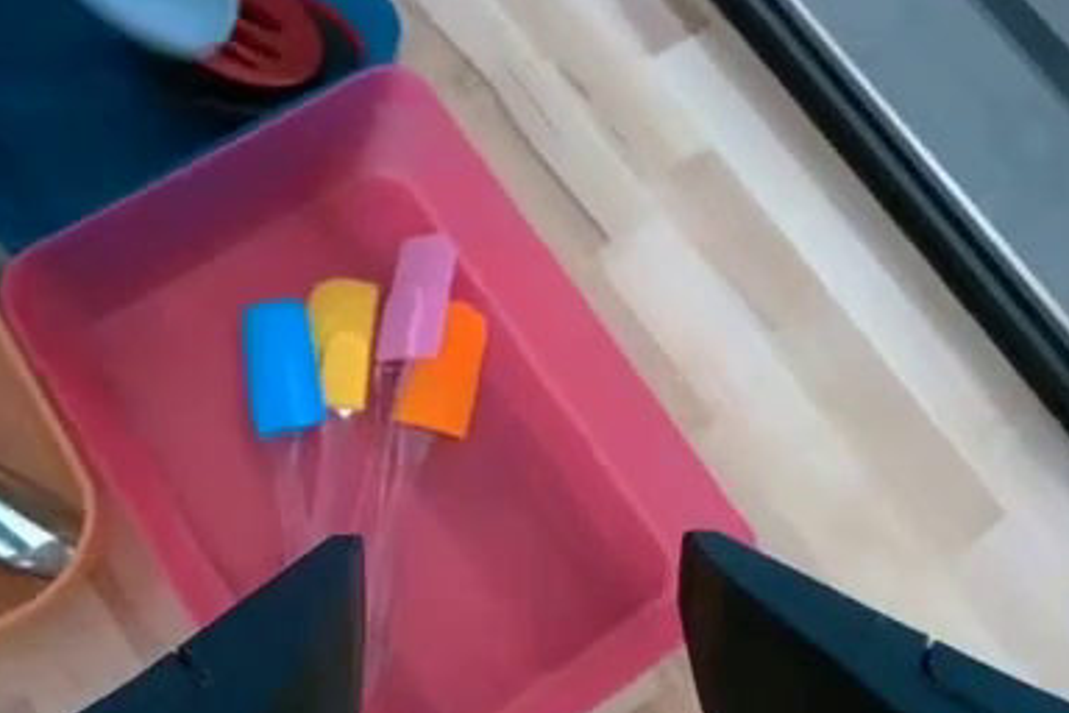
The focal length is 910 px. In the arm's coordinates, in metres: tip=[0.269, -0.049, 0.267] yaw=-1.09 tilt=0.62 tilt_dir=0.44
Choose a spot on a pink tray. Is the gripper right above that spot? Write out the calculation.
Pink tray: pixel (516, 639)
Spot straight below the gripper: (460, 642)
Offset right in the picture ≈ 0.023 m
Offset up in the picture ≈ 0.001 m
Picture right, in the arm's axes = (cos(yaw), sin(yaw)) = (cos(-1.09), sin(-1.09)) = (0.462, -0.887)
Picture up, in the arm's axes = (-sin(yaw), cos(yaw)) = (0.887, 0.462)
Move = offset right * picture right + offset up * picture up = 0.023 * (0.462, -0.887) + 0.001 * (0.887, 0.462) = (0.012, -0.020) m
Target = tip + move = (0.269, -0.049) + (0.012, -0.020) = (0.281, -0.069) m
Distance to move = sqrt(0.012^2 + (-0.020)^2) = 0.023 m
Lined up (within 0.02 m)? 0.023 >= 0.02, so no
